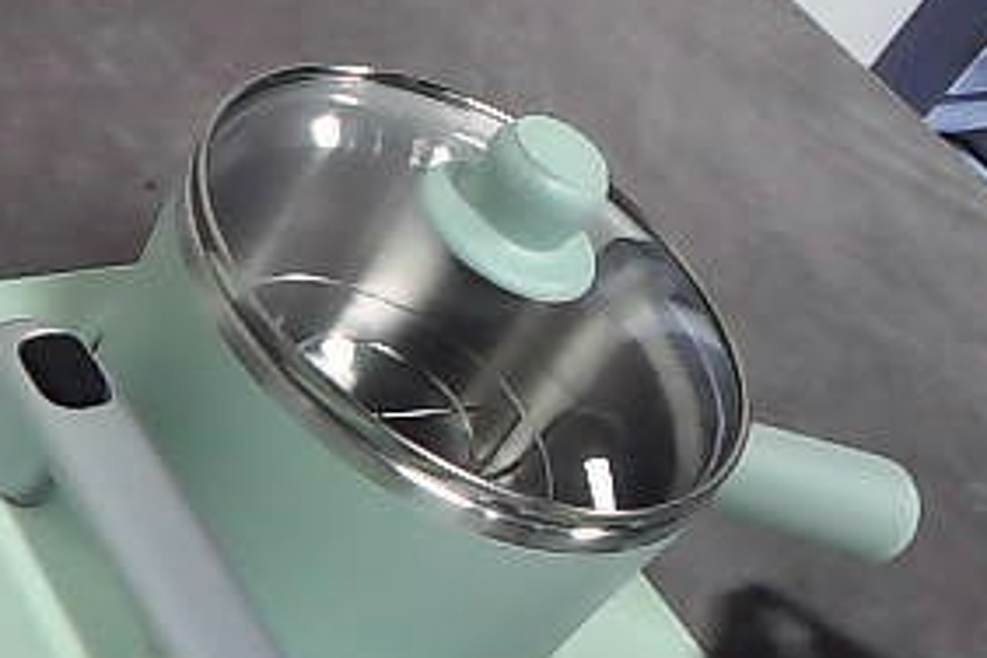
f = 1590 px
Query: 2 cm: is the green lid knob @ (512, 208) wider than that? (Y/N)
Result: Y
